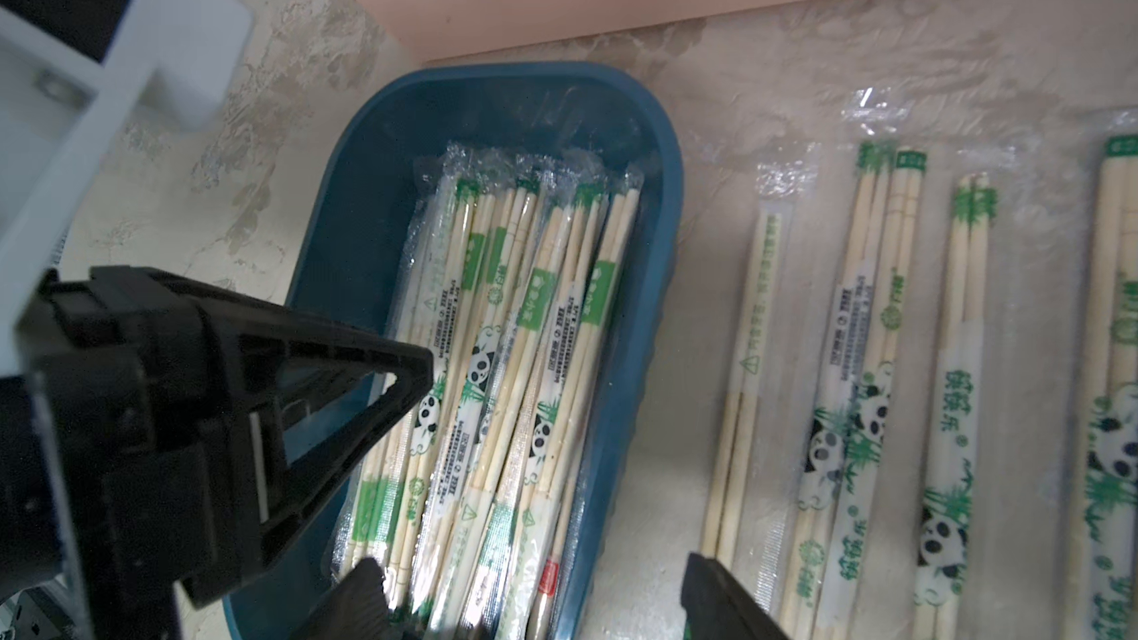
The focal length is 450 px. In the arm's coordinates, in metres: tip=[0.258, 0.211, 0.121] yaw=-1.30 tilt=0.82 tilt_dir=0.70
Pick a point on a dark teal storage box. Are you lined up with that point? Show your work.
Dark teal storage box: at (546, 108)
Where the gripper would land, going straight down: (595, 563)
Gap right in the image ≈ -0.018 m
Gap up in the image ≈ 0.156 m
Image right, in the arm's axes = (cos(yaw), sin(yaw)) = (cos(-1.30), sin(-1.30)) = (0.267, -0.964)
Image up, in the arm's axes = (-sin(yaw), cos(yaw)) = (0.964, 0.267)
Move = gap right * image right + gap up * image up = -0.018 * (0.267, -0.964) + 0.156 * (0.964, 0.267) = (0.146, 0.059) m
New position = tip + move = (0.258, 0.211) + (0.146, 0.059) = (0.404, 0.270) m
Length of the move = sqrt(0.146^2 + 0.059^2) = 0.157 m
Lined up (within 0.02 m)? 0.157 >= 0.02, so no
